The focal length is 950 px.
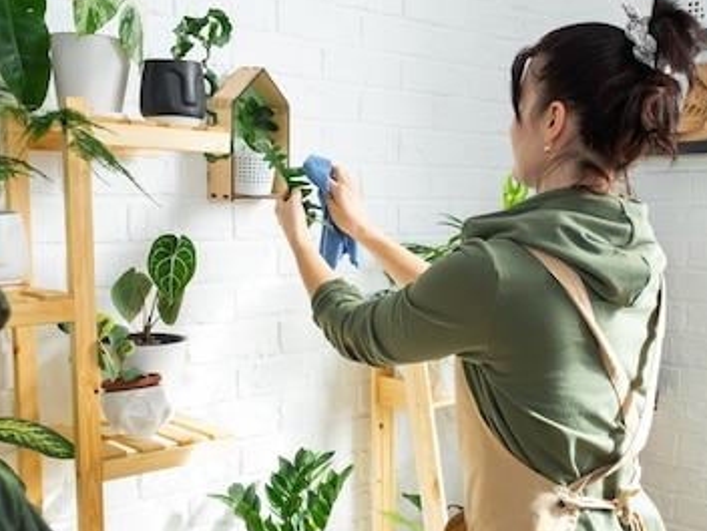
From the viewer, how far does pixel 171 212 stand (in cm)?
176

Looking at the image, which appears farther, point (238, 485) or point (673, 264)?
point (673, 264)

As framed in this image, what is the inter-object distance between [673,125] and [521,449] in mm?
480

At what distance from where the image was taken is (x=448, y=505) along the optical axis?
227cm

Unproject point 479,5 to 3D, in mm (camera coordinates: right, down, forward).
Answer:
(302, -622, 2313)

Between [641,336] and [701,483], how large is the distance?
1.13m

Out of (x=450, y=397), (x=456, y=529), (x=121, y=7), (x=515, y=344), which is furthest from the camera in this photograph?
(x=450, y=397)

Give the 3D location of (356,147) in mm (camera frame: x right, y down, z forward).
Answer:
(8, -250, 2060)

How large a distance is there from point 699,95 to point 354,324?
4.26 feet

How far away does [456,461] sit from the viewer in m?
2.35

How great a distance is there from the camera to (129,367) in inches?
59.5

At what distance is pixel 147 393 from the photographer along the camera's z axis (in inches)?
58.1

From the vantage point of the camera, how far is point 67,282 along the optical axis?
147cm

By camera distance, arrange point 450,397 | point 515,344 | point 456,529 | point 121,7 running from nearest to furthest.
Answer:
point 515,344 → point 456,529 → point 121,7 → point 450,397

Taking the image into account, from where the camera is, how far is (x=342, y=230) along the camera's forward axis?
1534 millimetres

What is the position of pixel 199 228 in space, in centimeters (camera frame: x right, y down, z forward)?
(-28, -7, 180)

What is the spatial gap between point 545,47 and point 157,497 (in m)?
1.06

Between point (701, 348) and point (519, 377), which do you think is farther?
point (701, 348)

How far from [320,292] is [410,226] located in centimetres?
86

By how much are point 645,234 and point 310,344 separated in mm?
906

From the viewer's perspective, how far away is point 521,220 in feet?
3.94

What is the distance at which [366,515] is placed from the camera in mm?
2129
